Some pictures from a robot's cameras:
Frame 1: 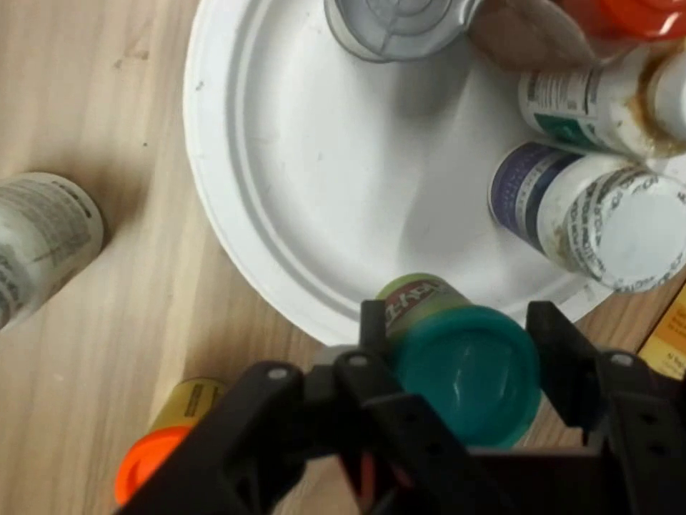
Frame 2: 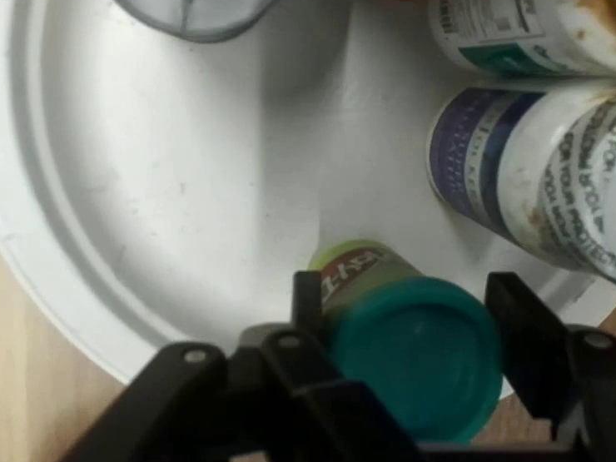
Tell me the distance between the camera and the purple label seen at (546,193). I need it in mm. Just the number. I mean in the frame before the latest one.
187
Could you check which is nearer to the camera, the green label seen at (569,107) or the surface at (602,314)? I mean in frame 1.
green label seen at (569,107)
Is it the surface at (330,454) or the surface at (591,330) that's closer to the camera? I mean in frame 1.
surface at (330,454)
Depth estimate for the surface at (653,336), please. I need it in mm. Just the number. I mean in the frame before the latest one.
268
